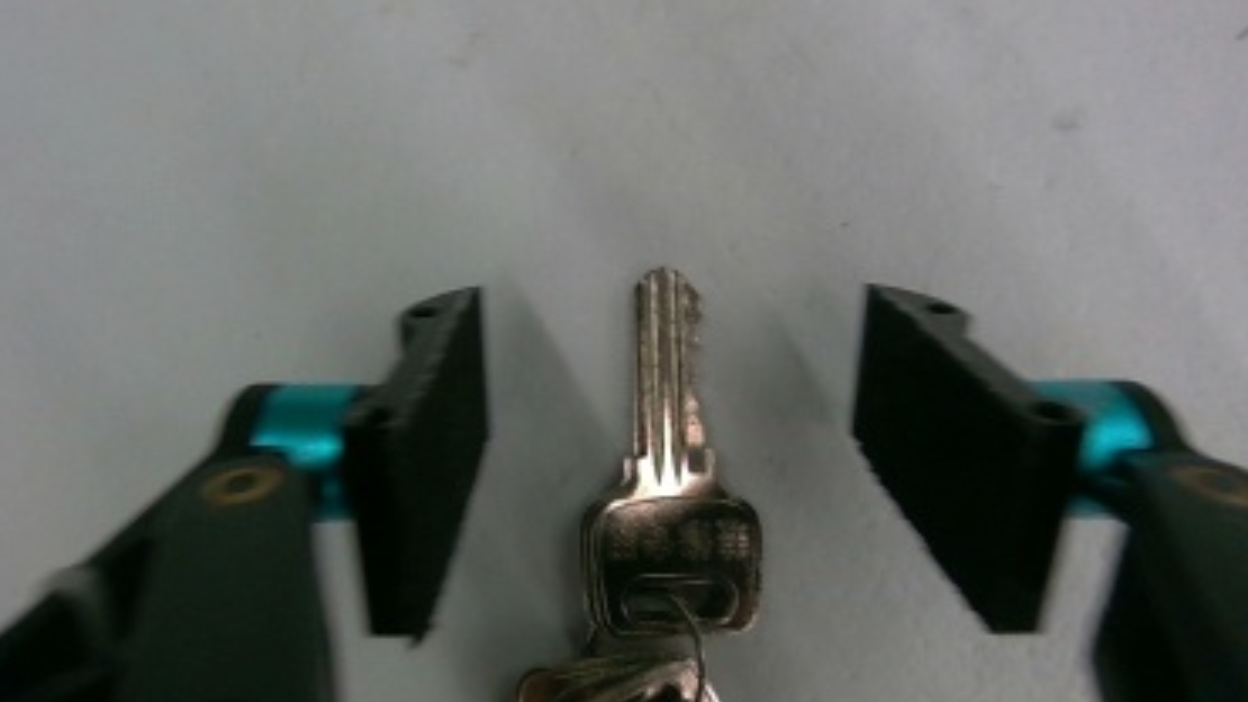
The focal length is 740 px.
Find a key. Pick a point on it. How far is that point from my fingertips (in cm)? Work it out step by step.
Where the fingertips would meet: at (654, 356), depth ~ 11.2 cm
Key: at (669, 528), depth ~ 10.7 cm
Forward = object depth - fingertip depth = 10.7 - 11.2 = -0.5 cm
Right of the fingertips ~ 0.2 cm
Down from the fingertips ~ 2.5 cm
Total distance = sqrt(forward**2 + right**2 + down**2) = sqrt((-0.5)**2 + 0.2**2 + 2.5**2) = 2.6 cm
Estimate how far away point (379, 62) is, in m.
0.12
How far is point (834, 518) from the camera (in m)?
0.11
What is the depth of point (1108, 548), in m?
0.10
